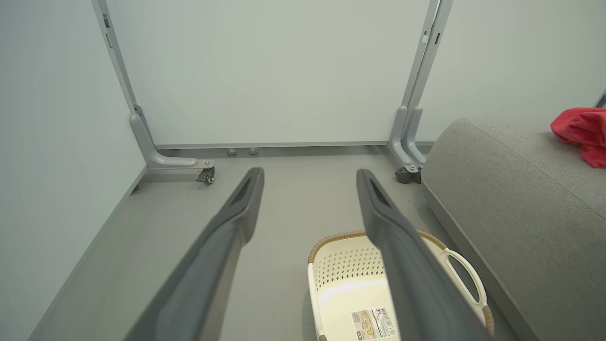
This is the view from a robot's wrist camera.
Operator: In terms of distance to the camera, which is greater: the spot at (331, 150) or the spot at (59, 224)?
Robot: the spot at (331, 150)
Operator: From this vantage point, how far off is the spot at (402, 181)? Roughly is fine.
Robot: 87 centimetres
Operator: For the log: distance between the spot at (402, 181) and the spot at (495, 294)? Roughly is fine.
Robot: 45 centimetres
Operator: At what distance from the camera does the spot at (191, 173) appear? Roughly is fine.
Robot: 79 centimetres
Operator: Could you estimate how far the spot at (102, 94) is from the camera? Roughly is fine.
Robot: 54 centimetres
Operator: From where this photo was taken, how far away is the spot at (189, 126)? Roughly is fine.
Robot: 82 centimetres
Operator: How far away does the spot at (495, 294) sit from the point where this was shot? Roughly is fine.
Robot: 47 centimetres
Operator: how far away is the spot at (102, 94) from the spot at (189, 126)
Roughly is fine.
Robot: 29 centimetres
